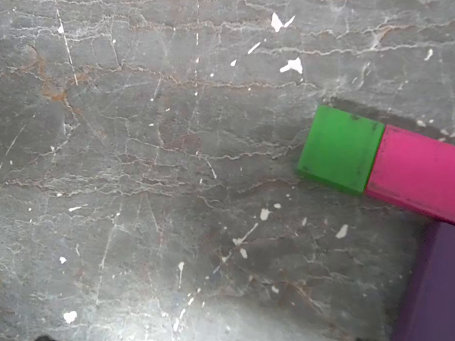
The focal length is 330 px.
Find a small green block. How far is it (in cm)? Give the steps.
Position in the image: (344, 137)
Edges: (328, 185), (352, 114)
Size in the image = √((352 - 328)² + (185 - 114)²) = 75 px
Physical size ≈ 3.1 cm
Depth = focal length · physical size / size in the image = 330 · 3.1 / 75 = 13.6 cm
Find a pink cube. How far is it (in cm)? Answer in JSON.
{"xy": [427, 176], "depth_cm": 13.9}
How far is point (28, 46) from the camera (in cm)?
20.0
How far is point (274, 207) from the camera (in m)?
0.162
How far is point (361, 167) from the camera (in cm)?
14.4
